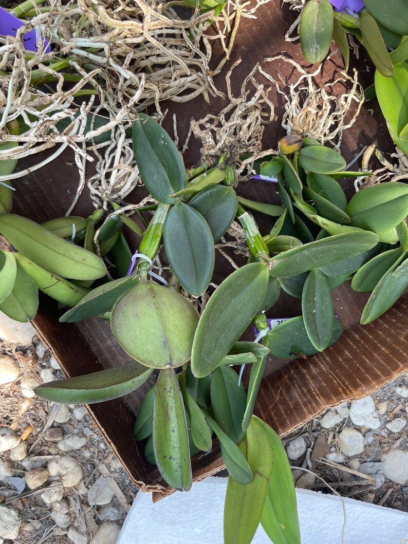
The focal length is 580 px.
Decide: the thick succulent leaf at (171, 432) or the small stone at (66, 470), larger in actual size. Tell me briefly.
It's the thick succulent leaf.

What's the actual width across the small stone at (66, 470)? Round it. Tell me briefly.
I'd say 3 cm.

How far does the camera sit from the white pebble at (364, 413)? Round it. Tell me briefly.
The camera is 78 cm from the white pebble at (364, 413).

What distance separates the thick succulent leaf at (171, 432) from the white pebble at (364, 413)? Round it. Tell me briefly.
Around 39 cm, point to point.

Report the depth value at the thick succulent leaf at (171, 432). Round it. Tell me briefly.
48 cm or so.

